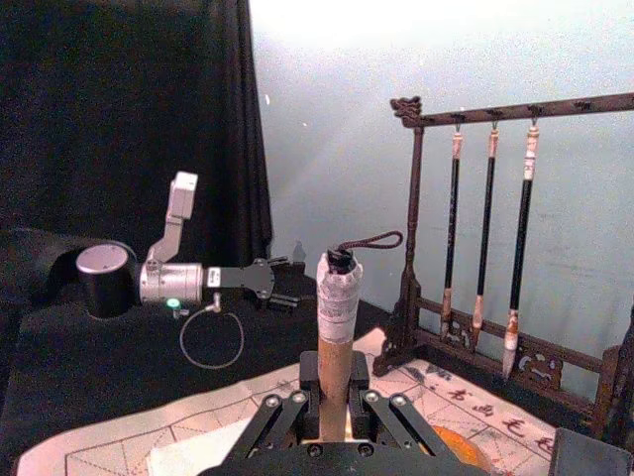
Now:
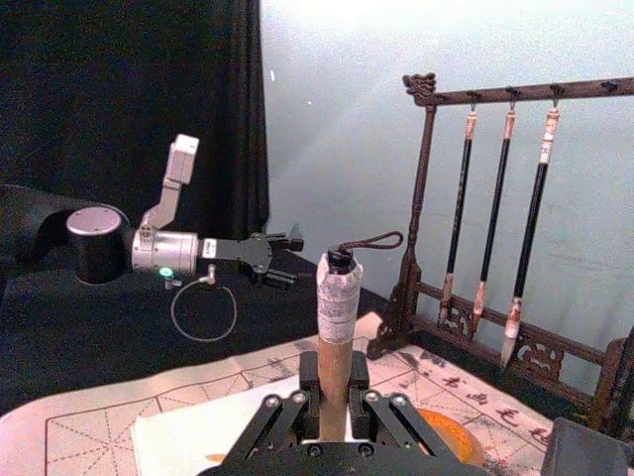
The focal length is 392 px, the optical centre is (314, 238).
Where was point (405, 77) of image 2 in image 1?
[392, 101]
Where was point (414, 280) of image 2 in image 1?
[414, 295]
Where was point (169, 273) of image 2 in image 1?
[177, 303]
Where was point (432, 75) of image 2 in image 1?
[417, 98]
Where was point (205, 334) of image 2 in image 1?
[214, 361]
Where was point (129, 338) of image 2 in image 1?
[141, 368]
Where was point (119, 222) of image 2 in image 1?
[126, 258]
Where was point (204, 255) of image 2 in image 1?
[209, 284]
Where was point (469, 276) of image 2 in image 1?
[466, 290]
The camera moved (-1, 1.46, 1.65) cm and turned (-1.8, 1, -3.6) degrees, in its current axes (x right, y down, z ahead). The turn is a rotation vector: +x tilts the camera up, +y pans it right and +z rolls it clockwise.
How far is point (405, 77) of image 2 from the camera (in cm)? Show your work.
In image 1: (392, 101)
Lens distortion: small
Corrected for the turn = (392, 101) rotated by (1.8, -1, 3.6) degrees = (395, 93)
Parallax in y = 93 − 77 = 16 px
Pixels from centre = 93 − 238 = -145 px
Depth = (focal length × move down − pixels from centre × move ahead) / parallax = (392 × 1.46 − (-145) × 1.65) / 16 = (572.32 − (-239.25)) / 16 = 811.57 / 16 = 50.7 cm
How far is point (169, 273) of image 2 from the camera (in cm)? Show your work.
In image 1: (177, 303)
Lens distortion: small
Corrected for the turn = (177, 303) rotated by (1.8, -1, 3.6) degrees = (166, 282)
Parallax in y = 282 − 273 = 9 px, too small to triangulate
Estimated depth ≈ 49.0 cm
